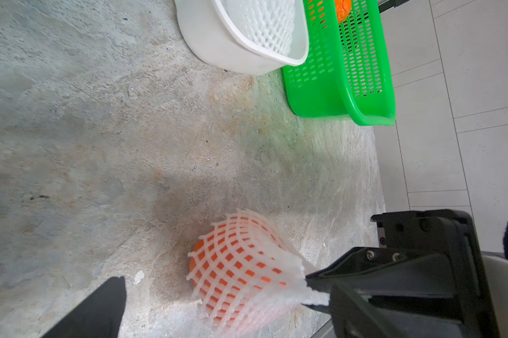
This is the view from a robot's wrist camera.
1. Estimate how much forward motion is left before the fingertips come level with the orange at pixel column 196, row 260. No need to be exact. Use a full sentence.
The approach-axis offset between the TCP and the orange at pixel column 196, row 260 is 6 cm.
2. what's the side-to-side gap from the fingers to the orange at pixel column 196, row 260
No need to be exact. Use a full sentence.
Lining my fingers up with the orange at pixel column 196, row 260 takes a sideways move of 3 cm left.
